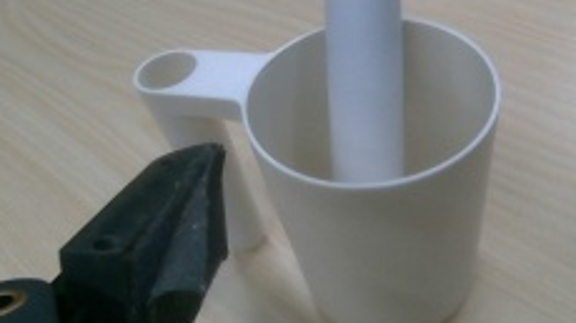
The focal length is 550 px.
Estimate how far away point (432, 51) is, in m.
0.185
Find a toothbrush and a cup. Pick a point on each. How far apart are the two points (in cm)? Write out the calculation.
Toothbrush: pixel (364, 6), depth ≈ 16.1 cm
Cup: pixel (381, 234), depth ≈ 15.5 cm
Difference in the image plane ≈ 6.6 cm
Depth difference = 16.1 - 15.5 = 0.6 cm
Total distance = sqrt(difference in the image plane^2 + depth difference^2) = sqrt(6.6^2 + 0.6^2) = 6.6 cm
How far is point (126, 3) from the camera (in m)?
0.406
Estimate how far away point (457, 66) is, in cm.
18.1
